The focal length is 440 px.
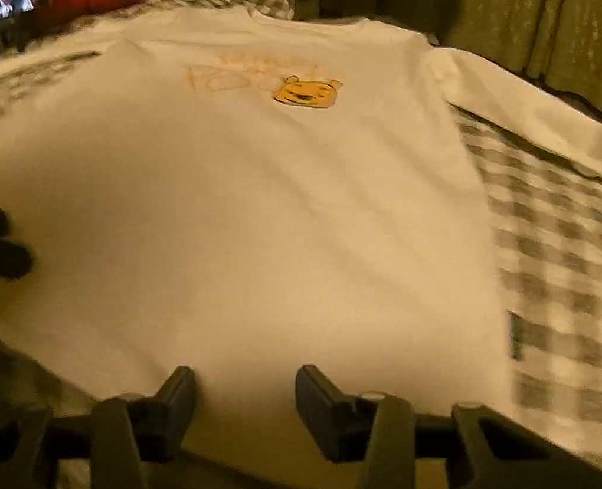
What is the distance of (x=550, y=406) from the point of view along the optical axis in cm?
16.6

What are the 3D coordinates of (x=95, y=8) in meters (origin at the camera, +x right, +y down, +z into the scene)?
(-0.305, -0.376, 0.560)

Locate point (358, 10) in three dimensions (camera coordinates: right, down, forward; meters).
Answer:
(0.259, -0.970, 1.638)

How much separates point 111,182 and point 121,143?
0.150 feet

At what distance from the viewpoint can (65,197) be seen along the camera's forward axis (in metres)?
0.234

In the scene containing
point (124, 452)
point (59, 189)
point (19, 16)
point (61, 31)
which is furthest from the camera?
point (61, 31)

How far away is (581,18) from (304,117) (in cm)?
179.6

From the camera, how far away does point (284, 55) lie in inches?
16.12

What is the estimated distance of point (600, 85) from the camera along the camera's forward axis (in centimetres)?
148.5

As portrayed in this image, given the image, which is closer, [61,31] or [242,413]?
[242,413]

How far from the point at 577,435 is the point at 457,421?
0.412 ft

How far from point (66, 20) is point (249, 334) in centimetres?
61.9

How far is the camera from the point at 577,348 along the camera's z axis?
0.190m

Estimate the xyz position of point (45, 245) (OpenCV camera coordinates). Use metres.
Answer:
(-0.135, -0.001, 0.206)

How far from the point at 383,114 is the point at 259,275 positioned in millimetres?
192

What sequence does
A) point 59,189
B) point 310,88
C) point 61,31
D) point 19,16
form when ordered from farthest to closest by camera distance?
point 61,31 > point 19,16 > point 310,88 > point 59,189

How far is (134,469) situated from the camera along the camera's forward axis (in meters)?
0.063

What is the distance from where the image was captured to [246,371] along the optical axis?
16.8 cm

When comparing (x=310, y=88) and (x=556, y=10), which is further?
(x=556, y=10)

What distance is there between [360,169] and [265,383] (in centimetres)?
15.6

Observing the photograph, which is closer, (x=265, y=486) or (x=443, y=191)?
(x=265, y=486)

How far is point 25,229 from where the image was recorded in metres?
0.214

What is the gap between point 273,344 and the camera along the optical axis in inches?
7.03
